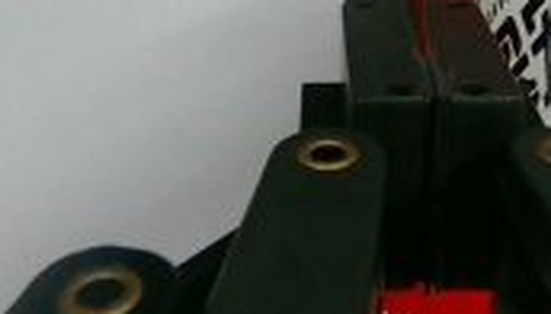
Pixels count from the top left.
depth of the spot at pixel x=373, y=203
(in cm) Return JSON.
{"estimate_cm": 7.1}
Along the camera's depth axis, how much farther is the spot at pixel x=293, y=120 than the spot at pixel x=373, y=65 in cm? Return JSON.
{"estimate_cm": 14.2}
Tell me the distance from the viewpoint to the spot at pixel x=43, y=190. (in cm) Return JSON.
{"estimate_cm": 22.6}
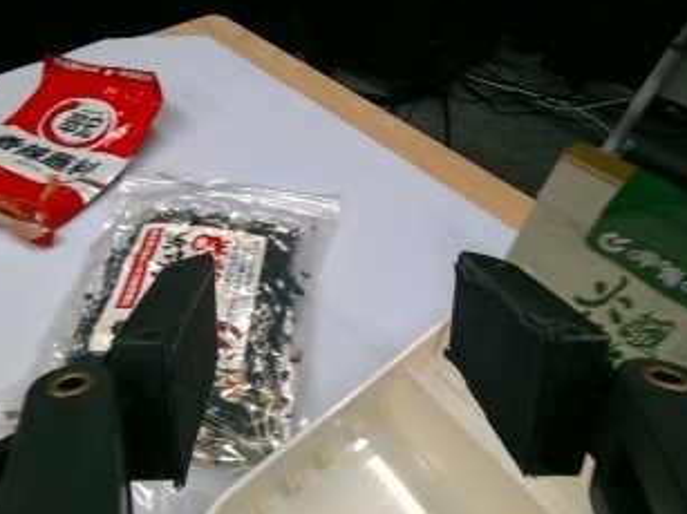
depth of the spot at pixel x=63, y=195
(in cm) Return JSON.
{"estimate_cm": 38.8}
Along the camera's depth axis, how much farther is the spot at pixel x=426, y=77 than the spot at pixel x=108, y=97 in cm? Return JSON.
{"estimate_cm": 125.4}
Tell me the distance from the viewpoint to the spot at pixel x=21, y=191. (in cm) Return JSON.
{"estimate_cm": 38.4}
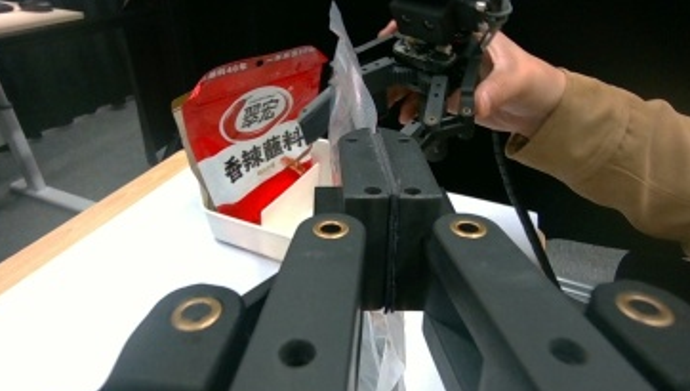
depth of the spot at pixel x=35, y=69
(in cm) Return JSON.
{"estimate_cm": 202.4}
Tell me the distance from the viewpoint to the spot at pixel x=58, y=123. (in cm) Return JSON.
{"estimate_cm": 220.2}
